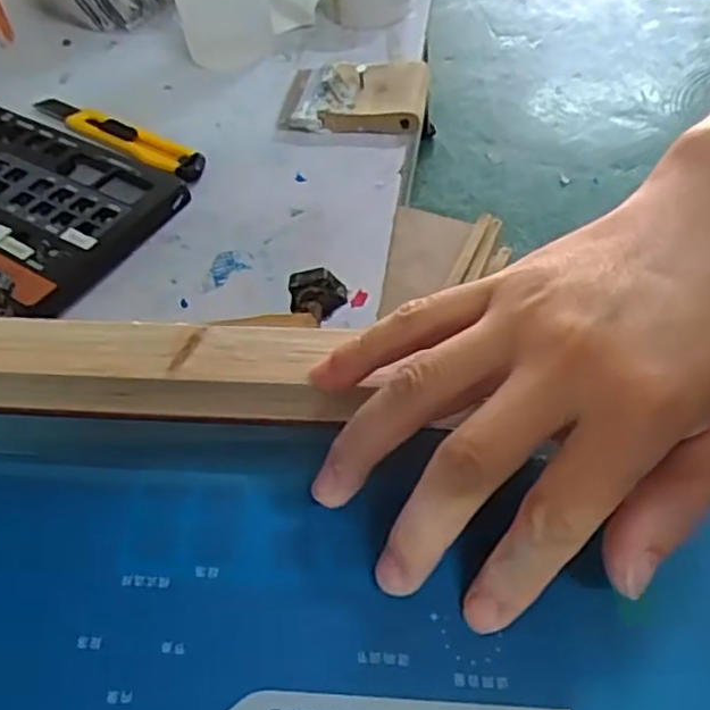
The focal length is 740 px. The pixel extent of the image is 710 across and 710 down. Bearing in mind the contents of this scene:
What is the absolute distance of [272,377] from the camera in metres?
0.287

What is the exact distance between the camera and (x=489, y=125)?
5.356 ft

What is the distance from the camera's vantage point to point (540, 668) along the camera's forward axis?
0.248 m

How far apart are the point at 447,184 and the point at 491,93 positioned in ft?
0.957

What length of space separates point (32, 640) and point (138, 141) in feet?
1.421

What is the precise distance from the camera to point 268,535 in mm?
275

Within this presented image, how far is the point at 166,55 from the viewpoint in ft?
2.248

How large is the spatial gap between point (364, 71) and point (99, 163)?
21.9 cm

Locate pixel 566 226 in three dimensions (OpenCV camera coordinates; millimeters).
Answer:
(410, -250, 1456)

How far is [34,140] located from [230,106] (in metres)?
0.161

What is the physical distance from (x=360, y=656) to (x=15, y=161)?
48.4 centimetres

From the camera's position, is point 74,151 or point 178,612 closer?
point 178,612

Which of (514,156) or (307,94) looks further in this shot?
(514,156)

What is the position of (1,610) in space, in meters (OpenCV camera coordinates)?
(-0.127, 0.092, 0.260)

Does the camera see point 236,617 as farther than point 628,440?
Yes

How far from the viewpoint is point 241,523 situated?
278 mm

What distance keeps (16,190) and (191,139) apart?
139mm

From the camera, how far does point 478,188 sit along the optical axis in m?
1.535

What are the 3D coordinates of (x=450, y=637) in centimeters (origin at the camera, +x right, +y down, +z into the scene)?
(3.3, 9.7, 25.4)

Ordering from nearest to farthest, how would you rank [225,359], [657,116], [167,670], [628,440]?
[628,440] < [167,670] < [225,359] < [657,116]

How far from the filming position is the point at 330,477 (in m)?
0.265

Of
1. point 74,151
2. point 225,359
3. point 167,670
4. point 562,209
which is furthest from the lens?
point 562,209

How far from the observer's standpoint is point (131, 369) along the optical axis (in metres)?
0.289
